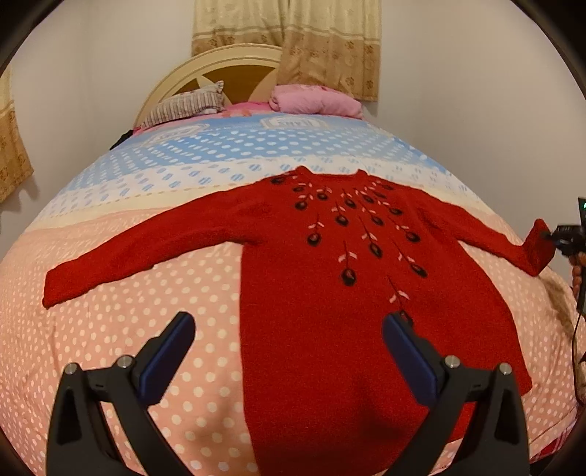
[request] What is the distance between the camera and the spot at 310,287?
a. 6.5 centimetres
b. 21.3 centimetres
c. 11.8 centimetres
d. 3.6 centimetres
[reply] b
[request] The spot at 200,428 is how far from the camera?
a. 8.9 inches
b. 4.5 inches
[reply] b
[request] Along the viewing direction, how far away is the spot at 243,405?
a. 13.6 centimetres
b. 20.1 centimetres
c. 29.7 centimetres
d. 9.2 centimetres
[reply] a
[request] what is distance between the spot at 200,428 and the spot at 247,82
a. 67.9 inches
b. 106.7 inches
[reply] a
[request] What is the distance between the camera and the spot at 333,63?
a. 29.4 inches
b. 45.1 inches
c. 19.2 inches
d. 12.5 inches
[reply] b
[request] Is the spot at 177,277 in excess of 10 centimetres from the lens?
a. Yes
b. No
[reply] a
